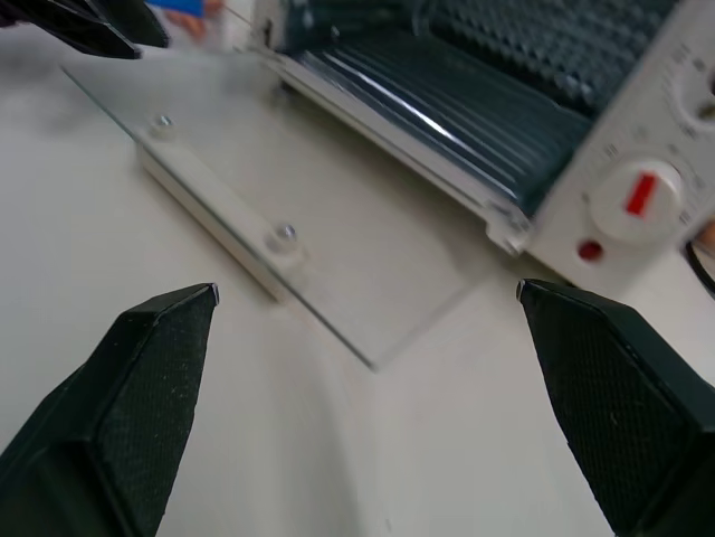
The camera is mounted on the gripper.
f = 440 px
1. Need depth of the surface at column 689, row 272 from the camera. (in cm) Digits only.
34
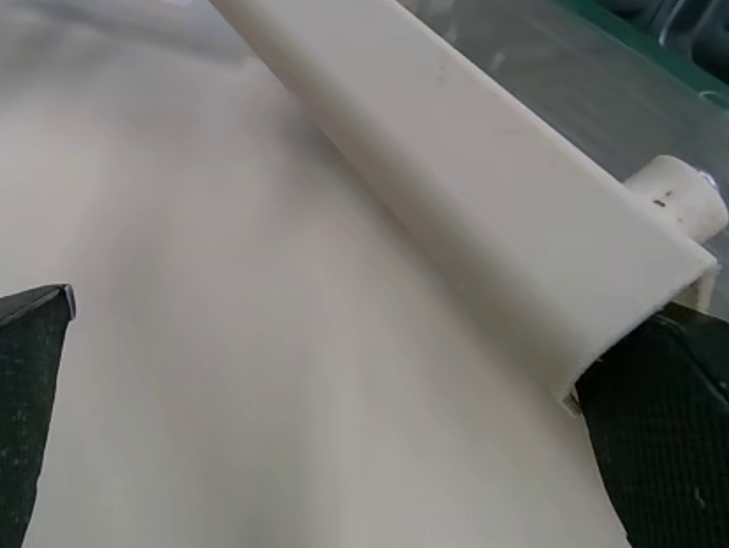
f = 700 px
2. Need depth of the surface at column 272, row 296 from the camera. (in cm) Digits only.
23
